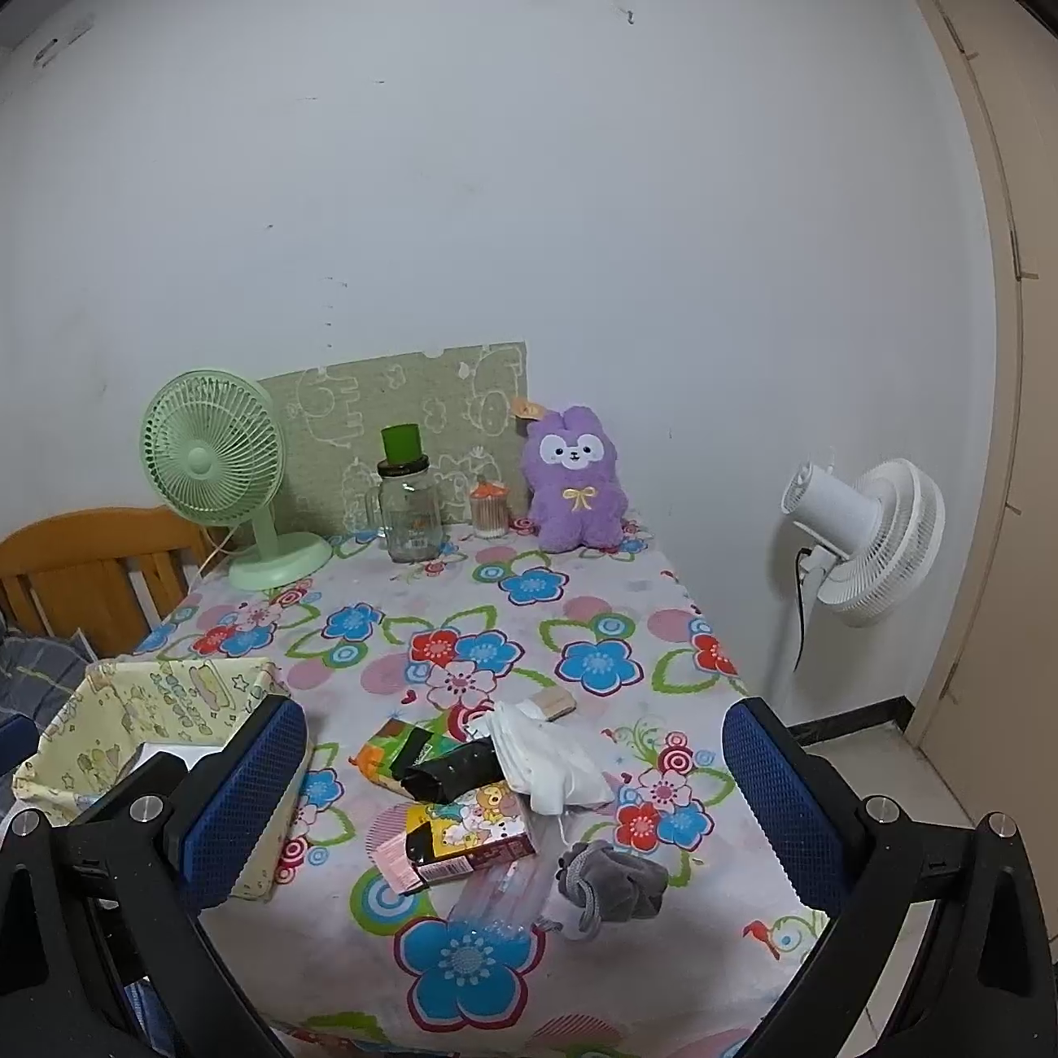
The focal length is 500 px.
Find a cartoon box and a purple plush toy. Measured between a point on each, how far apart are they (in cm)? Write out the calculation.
Cartoon box: at (469, 838), depth: about 25.4 cm
Purple plush toy: at (574, 481), depth: about 67.7 cm
Offset across the image: about 28.6 cm
Depth offset = 67.7 - 25.4 = 42.3 cm
Straight-line distance = sqrt(offset across the image^2 + depth offset^2) = sqrt(28.6^2 + 42.3^2) = 51.1 cm
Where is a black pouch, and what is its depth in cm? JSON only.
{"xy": [453, 770], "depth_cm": 28.8}
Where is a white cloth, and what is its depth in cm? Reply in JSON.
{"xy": [550, 757], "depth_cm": 29.3}
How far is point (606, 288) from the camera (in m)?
0.677
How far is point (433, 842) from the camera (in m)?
0.258
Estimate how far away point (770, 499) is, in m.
0.826
